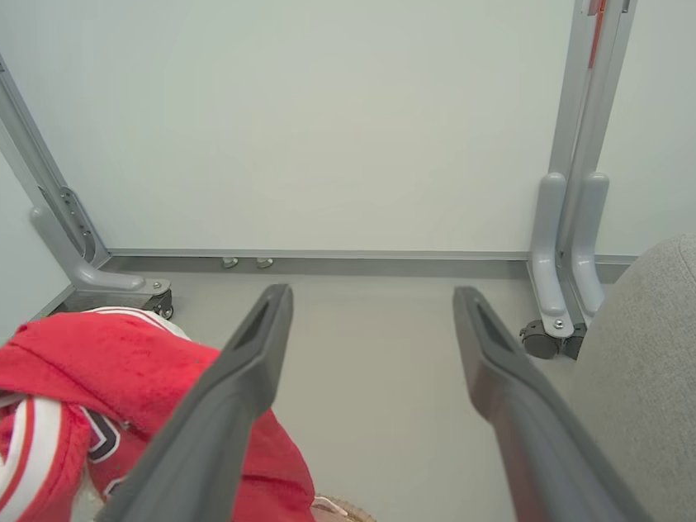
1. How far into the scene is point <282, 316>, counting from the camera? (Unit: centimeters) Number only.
10.1
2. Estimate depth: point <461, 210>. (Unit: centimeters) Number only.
73.1
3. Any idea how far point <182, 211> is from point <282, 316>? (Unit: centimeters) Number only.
82.8
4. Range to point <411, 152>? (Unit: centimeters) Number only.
68.9
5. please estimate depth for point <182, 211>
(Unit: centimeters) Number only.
85.1
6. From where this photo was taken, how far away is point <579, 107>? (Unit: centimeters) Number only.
60.1
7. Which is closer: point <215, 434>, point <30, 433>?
point <215, 434>
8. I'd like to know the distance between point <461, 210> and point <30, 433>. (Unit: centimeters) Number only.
67.4
